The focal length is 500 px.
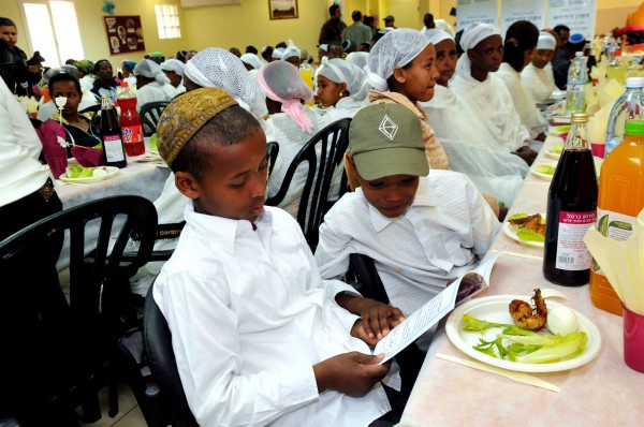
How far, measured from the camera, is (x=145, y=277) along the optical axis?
216 cm

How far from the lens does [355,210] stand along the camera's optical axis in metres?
1.45

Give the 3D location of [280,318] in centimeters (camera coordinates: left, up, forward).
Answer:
(9, -23, 108)

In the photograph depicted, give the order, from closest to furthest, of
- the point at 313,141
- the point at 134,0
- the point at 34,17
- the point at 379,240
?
the point at 379,240 < the point at 313,141 < the point at 34,17 < the point at 134,0

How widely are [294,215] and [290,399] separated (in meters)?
1.65

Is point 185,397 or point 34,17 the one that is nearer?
point 185,397

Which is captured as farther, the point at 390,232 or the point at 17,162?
the point at 17,162

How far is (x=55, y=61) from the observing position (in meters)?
10.2

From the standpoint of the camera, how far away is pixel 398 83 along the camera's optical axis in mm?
2477

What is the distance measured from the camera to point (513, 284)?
109 cm

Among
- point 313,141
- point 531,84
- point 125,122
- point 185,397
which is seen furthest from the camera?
point 531,84

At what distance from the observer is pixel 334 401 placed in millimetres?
1045

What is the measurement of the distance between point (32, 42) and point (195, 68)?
8.97m

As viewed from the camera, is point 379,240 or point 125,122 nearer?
point 379,240

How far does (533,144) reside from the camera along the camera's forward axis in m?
3.90

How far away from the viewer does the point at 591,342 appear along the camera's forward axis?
0.82 meters

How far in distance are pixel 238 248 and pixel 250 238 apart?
41 millimetres

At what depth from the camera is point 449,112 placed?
9.57ft

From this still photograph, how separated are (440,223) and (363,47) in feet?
27.0

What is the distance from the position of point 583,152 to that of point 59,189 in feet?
7.18

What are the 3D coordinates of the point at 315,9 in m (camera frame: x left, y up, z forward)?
(0.19, 5.44, 13.30)

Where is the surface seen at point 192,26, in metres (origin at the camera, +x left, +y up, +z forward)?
(3.62, 5.25, 14.00)

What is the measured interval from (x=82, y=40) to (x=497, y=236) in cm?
1158
